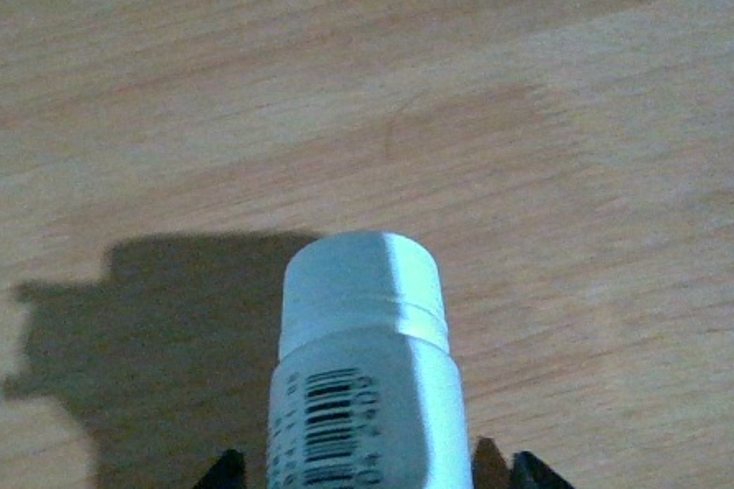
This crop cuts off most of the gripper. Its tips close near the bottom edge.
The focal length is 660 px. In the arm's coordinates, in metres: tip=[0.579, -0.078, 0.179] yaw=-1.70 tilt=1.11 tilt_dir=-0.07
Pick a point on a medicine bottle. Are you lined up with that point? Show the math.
Medicine bottle: at (369, 471)
Spot straight below the gripper: (371, 475)
Offset right in the image ≈ 0.001 m
Offset up in the image ≈ -0.006 m
Image right, in the arm's axes = (cos(yaw), sin(yaw)) = (cos(-1.70), sin(-1.70)) = (-0.129, -0.992)
Image up, in the arm's axes = (-sin(yaw), cos(yaw)) = (0.992, -0.129)
Move = offset right · image right + offset up · image up = 0.001 · (-0.129, -0.992) + (-0.006) · (0.992, -0.129) = (-0.006, 0.000) m
New position = tip + move = (0.579, -0.078) + (-0.006, 0.000) = (0.573, -0.078) m
Distance to move = √((-0.006)² + 0.000²) = 0.006 m
Lined up (within 0.02 m)? 0.006 < 0.02, so yes
